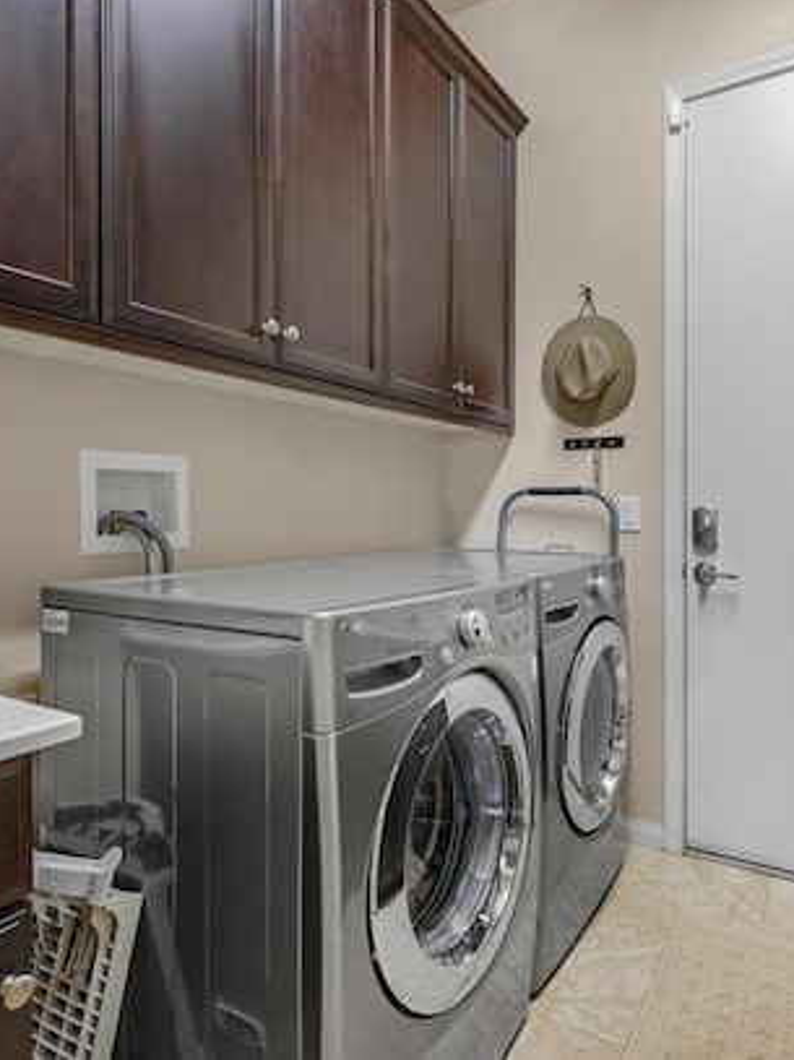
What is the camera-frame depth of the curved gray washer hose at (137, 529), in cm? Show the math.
Opposite edges: (105, 513), (174, 571)
Actual size across the line of sight ≈ 20.4 cm
Size in pixels = √((174 − 105)² + (571 − 513)²) = 90 px
Focal length ≈ 710 px
Distance from the camera = focal length × actual size / size in pixels = 710 × 20.4 / 90 = 160.9 cm
